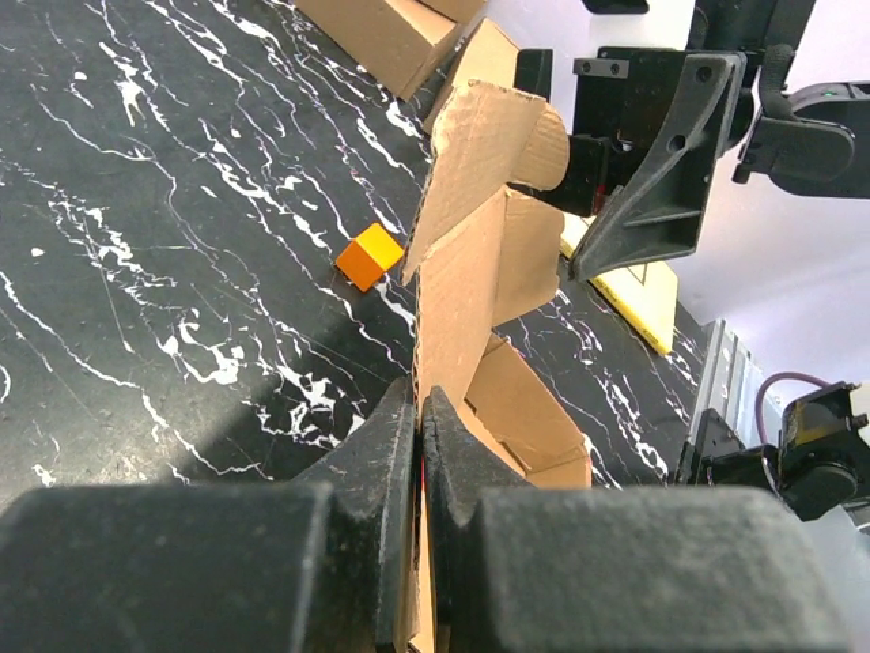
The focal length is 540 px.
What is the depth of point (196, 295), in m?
0.289
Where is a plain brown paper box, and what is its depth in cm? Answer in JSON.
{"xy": [400, 40], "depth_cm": 45.9}
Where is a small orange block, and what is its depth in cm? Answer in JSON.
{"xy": [373, 252], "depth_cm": 34.3}
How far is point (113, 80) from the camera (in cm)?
31.9
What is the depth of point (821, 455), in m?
0.410
